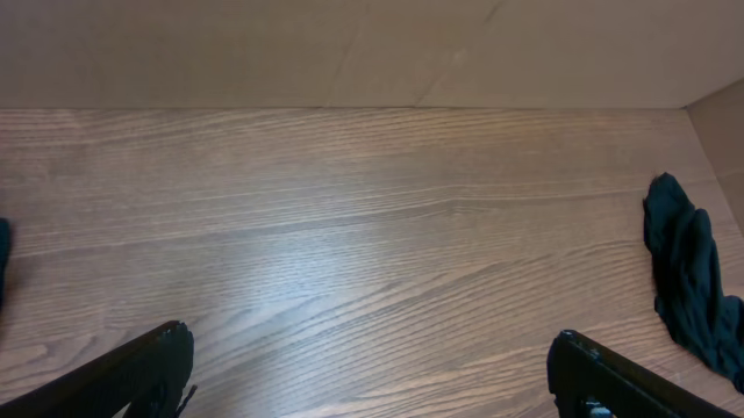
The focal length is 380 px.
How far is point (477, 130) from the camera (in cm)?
61.3
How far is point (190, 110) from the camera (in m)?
0.47
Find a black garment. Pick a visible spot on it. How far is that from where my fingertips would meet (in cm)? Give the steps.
Where the fingertips would meet: at (369, 343), depth ≈ 9.5 cm
Black garment: at (701, 314), depth ≈ 60.0 cm
Ahead = object depth - fingertip depth = 60.0 - 9.5 = 50.5 cm
Right of the fingertips ≈ 52.8 cm
Down from the fingertips ≈ 13.4 cm
Straight-line distance = √(ahead² + right² + down²) = √(50.5² + 52.8² + 13.4²) = 74.3 cm
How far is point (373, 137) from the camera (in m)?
0.55
